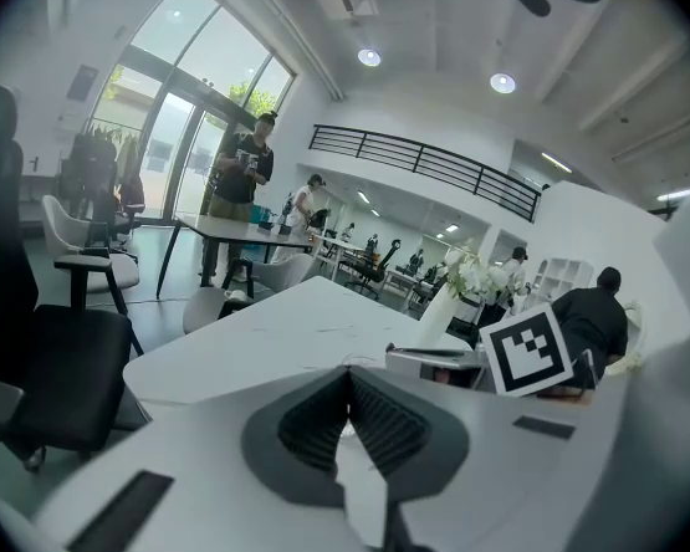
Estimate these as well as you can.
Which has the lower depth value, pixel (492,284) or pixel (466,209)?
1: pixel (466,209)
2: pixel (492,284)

2: pixel (492,284)

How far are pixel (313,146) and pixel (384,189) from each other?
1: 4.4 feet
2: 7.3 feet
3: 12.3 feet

2: 7.3 feet

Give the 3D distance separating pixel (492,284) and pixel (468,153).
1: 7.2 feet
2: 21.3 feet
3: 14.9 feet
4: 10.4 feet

3: 14.9 feet

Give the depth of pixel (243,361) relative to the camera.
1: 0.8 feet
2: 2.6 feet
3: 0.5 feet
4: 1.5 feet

1: 0.8 feet

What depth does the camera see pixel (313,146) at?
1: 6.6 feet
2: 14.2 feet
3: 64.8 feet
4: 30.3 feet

2: 14.2 feet

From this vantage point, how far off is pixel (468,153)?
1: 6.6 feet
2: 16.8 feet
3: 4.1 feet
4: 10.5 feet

4: 10.5 feet

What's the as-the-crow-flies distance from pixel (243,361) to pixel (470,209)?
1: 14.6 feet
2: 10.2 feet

1: 14.6 feet

